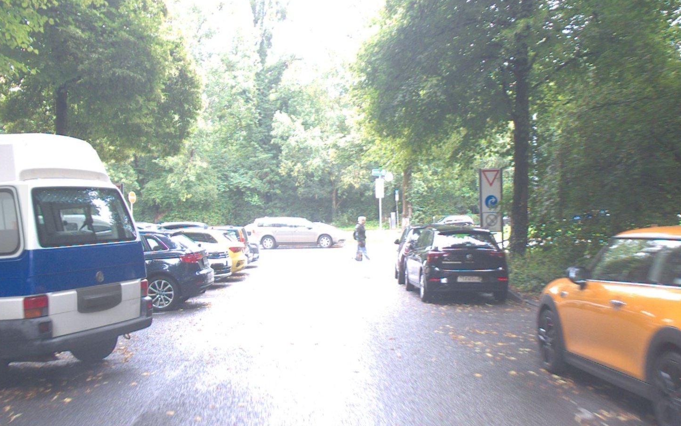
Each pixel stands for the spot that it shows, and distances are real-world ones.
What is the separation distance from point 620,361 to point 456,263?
8455 mm

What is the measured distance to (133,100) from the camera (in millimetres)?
19507

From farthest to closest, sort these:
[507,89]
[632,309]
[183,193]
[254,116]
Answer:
[254,116] → [183,193] → [507,89] → [632,309]

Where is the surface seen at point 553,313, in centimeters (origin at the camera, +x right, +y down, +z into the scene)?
(216, 97, 765)

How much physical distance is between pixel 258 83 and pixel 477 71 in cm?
5820

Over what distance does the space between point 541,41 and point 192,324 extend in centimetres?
1397

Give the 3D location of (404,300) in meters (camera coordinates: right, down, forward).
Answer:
(1.29, 1.65, 15.03)

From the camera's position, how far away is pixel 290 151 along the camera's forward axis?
75.7m

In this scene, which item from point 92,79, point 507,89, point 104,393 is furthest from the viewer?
point 507,89

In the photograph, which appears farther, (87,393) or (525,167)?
(525,167)

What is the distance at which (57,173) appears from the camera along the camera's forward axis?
7.56m

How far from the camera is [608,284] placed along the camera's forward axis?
655 cm

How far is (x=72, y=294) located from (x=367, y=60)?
13.8m

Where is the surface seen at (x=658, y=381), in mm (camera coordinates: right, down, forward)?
(2326, 1174, 5500)

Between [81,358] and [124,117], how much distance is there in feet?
42.2

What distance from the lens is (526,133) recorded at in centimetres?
2025

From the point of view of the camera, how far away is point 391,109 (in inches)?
797

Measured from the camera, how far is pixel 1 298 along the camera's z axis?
270 inches

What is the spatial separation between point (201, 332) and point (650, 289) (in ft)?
20.8

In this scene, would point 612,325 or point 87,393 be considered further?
point 87,393

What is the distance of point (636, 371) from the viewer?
5893 millimetres

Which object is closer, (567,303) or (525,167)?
(567,303)

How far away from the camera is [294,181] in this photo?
7817cm
